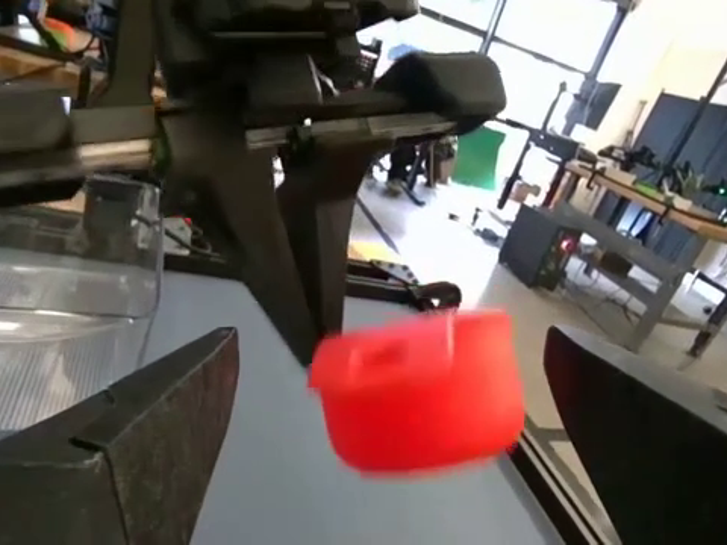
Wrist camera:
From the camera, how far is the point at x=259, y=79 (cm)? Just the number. 15.5
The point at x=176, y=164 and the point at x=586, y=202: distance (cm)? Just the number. 445.6
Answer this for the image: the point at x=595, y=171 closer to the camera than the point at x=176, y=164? No
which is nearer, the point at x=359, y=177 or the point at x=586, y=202 point at x=359, y=177
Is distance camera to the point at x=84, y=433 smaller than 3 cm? No
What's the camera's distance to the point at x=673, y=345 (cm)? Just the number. 340.2
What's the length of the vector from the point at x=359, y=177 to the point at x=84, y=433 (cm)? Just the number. 13.0
